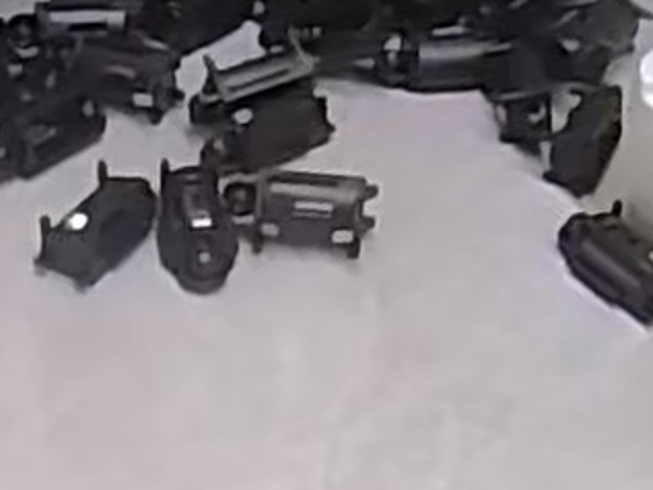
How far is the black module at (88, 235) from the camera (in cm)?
35.0
